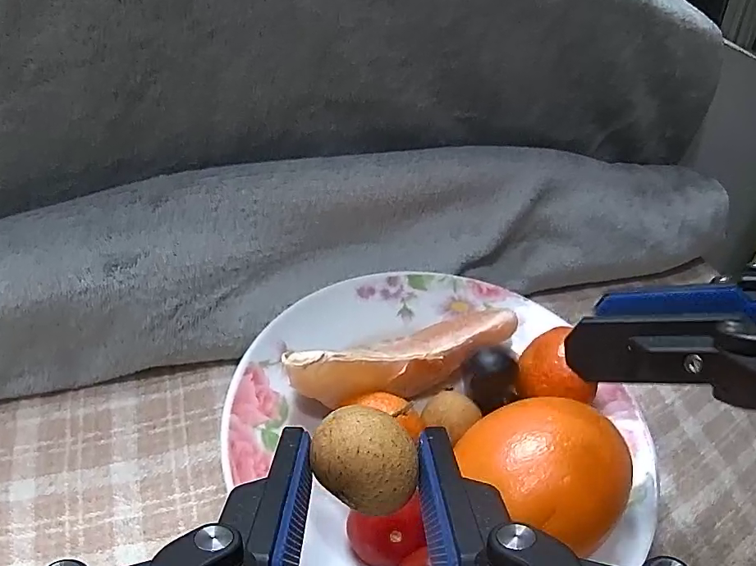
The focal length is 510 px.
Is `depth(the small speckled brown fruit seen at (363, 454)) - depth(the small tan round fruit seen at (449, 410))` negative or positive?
negative
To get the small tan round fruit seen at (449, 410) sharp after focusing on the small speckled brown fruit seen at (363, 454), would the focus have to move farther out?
yes
